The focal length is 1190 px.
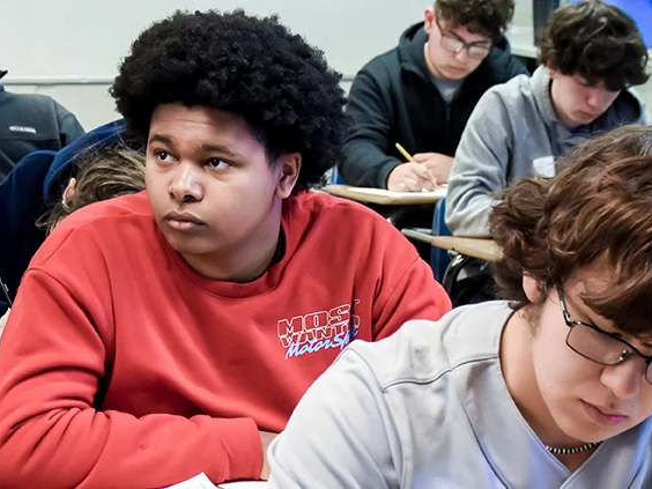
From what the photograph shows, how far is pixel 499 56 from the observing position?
450 cm

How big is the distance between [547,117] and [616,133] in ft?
8.21

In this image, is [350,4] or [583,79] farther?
[350,4]

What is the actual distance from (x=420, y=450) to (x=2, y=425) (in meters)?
0.60

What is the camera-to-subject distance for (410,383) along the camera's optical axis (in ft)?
3.46

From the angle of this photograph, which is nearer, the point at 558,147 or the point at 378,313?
the point at 378,313

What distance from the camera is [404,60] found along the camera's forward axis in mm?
4455

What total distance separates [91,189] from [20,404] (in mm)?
563

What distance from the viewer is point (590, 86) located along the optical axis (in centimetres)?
330

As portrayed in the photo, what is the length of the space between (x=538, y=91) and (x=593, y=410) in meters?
2.59

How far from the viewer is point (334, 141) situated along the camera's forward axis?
1.76 m

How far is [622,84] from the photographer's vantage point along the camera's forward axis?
328 cm

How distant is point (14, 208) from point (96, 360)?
0.66m

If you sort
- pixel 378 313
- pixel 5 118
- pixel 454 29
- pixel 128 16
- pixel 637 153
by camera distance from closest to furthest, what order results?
1. pixel 637 153
2. pixel 378 313
3. pixel 5 118
4. pixel 454 29
5. pixel 128 16

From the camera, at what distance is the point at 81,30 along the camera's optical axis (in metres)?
5.49

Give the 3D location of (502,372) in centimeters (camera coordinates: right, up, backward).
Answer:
(16, -12, -107)

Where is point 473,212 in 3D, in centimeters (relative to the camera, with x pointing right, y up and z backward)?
(41, 9, -328)

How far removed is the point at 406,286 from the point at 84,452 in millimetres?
532

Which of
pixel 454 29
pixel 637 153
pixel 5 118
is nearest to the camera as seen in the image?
pixel 637 153

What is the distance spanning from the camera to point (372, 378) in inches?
41.6

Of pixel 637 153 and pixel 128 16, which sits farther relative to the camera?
pixel 128 16

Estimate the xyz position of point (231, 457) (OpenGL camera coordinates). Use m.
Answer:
(-0.11, -0.26, -1.44)

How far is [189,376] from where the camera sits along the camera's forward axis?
1552mm
